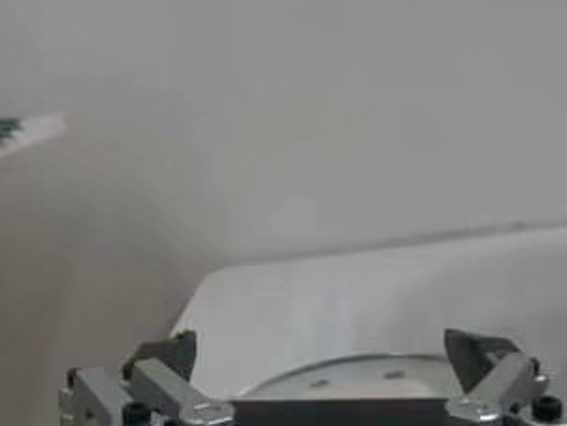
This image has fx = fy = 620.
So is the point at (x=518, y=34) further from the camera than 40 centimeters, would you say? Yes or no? Yes.
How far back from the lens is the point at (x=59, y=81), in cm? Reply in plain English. The camera is separated from the point at (x=59, y=81) by 69.1 centimeters.
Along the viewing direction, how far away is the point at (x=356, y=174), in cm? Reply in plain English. The point at (x=356, y=174) has a depth from the camera of 67.7 centimeters.
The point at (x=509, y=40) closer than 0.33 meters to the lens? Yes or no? No.
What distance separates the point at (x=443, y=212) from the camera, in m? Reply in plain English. The distance between the lens and the point at (x=443, y=212) is 0.677 meters.
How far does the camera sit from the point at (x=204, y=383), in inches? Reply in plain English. In camera coordinates, the point at (x=204, y=383) has a depth of 19.0 inches.
